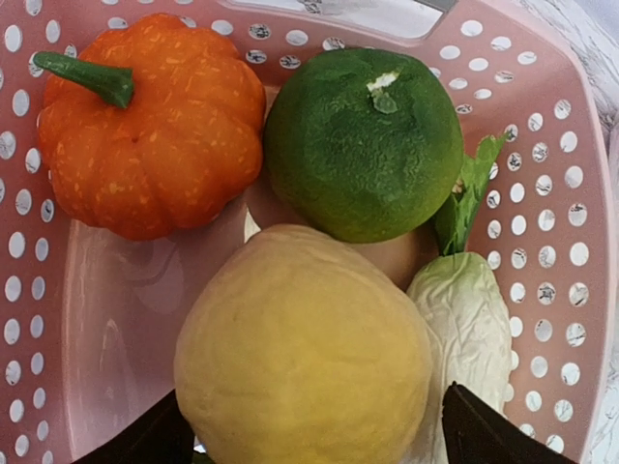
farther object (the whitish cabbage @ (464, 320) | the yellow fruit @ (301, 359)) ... The whitish cabbage
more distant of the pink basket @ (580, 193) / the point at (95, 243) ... The point at (95, 243)
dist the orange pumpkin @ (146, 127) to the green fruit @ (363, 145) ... 0.06 m
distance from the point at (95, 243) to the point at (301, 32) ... 0.12 m
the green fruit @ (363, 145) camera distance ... 0.09 m
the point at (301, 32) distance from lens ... 0.11 m
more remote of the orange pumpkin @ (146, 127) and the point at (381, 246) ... The point at (381, 246)
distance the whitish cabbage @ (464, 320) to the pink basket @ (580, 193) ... 0.07 m
